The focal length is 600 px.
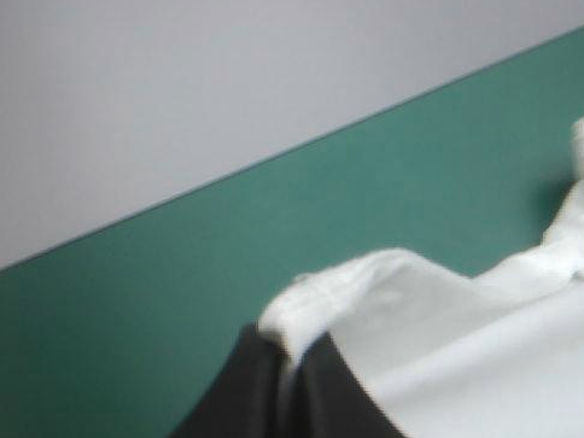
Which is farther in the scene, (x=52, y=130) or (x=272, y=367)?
(x=52, y=130)

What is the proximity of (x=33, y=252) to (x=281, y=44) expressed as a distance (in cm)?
32.9

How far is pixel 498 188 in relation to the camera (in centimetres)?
53.0

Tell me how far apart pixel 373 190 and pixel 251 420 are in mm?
455

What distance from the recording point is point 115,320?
462 millimetres

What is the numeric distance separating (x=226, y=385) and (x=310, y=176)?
1.469 ft

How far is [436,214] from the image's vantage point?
0.515 m

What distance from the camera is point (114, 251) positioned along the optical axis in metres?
0.493

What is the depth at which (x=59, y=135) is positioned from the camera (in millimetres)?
564

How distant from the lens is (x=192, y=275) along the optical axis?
48.2cm

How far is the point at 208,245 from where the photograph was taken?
0.496 metres

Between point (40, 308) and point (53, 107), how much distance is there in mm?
216

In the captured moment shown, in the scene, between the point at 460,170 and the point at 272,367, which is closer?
the point at 272,367

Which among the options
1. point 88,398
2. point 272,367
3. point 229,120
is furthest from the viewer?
point 229,120

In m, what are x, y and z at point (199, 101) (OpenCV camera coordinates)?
(-0.092, -0.117, 0.590)

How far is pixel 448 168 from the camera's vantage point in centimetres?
54.2

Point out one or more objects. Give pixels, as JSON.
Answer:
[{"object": "T-shirt", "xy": [530, 358]}]

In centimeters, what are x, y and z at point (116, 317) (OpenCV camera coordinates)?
(-13.6, 7.7, 46.3)
